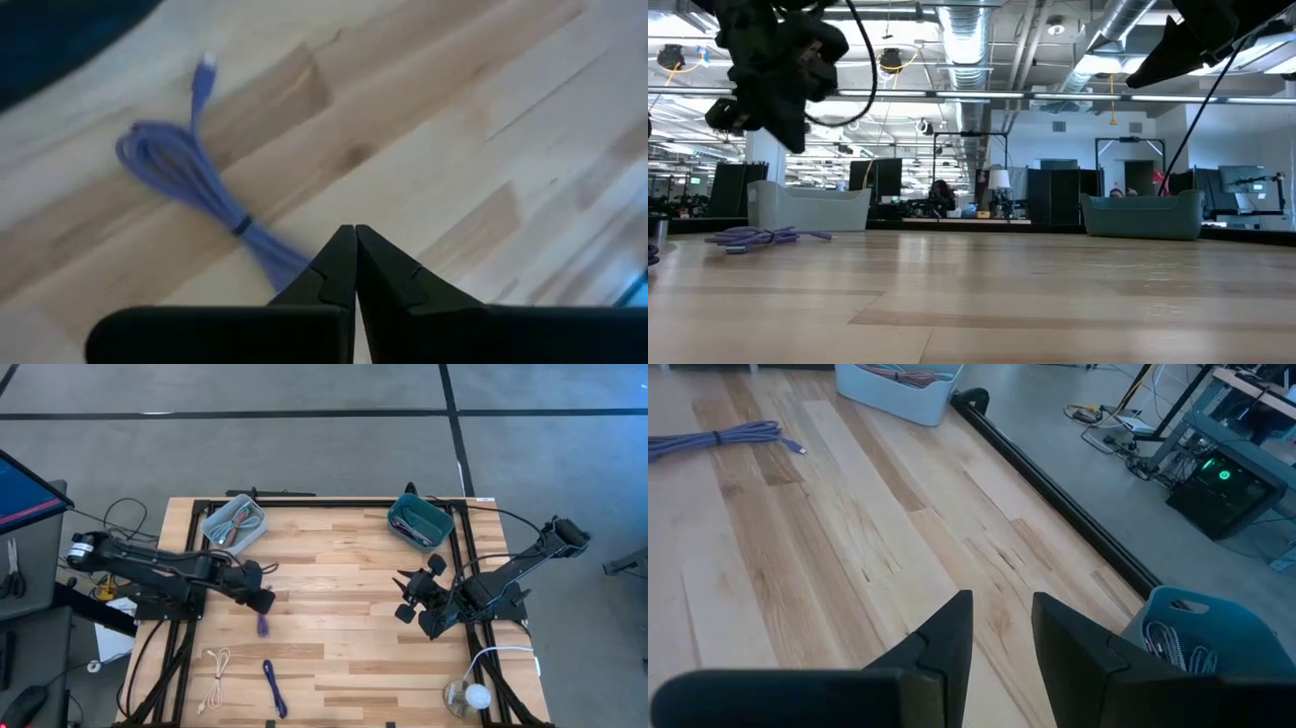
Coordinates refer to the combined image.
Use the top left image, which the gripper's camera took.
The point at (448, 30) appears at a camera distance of 24 centimetres.
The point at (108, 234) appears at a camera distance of 17 centimetres.
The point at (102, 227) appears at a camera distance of 17 centimetres.
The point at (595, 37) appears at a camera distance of 31 centimetres.
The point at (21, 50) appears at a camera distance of 15 centimetres.
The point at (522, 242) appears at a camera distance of 30 centimetres.
